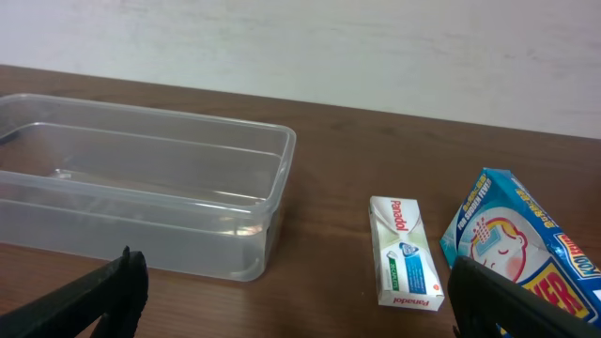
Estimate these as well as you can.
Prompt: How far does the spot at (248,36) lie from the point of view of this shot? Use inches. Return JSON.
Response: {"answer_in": 21.1}

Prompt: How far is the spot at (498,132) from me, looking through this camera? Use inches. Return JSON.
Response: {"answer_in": 22.5}

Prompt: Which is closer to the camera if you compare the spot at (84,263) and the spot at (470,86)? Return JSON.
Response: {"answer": "spot at (84,263)"}

